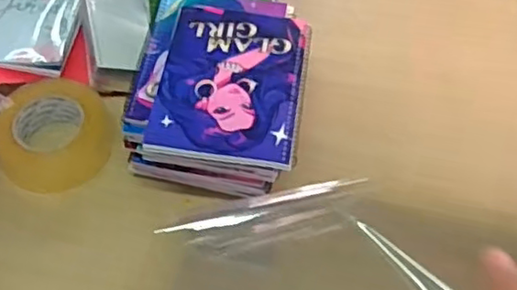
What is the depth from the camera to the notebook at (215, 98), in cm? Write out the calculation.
Opposite edges: (237, 11), (215, 161)
Real size parallel to the image plane ≈ 15.8 cm
Apparent size = √((237 − 215)² + (161 − 11)²) = 152 px
Focal length ≈ 630 px
Distance from the camera = focal length × real size / apparent size = 630 × 15.8 / 152 = 65.5 cm
